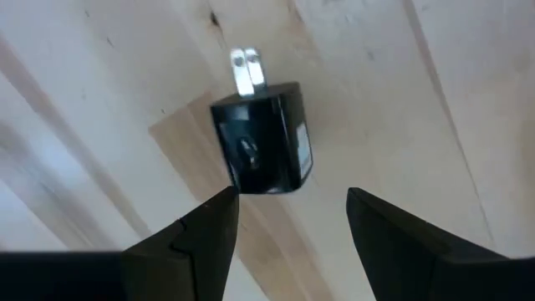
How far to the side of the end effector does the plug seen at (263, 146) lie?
Left by 0.012 metres.
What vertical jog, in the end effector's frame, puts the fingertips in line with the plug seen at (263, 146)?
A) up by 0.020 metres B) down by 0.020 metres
A) up by 0.020 metres
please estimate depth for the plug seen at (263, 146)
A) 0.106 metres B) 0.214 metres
A) 0.106 metres
